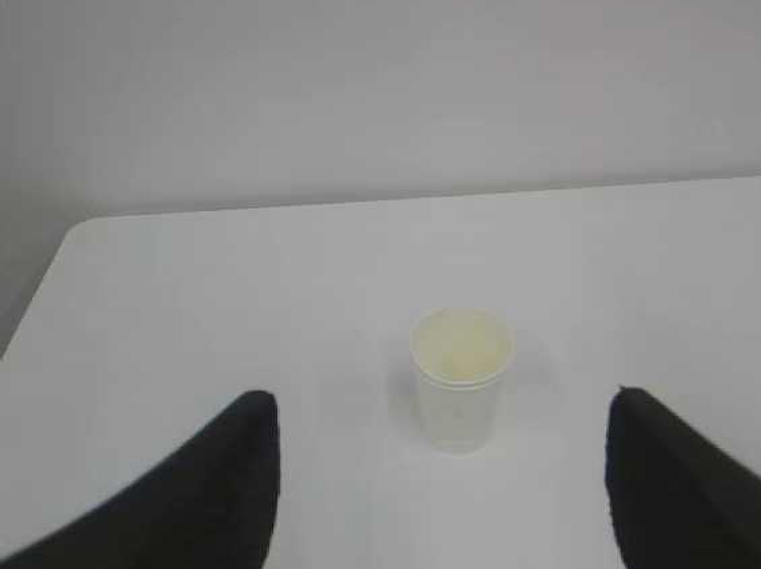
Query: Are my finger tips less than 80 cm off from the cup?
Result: yep
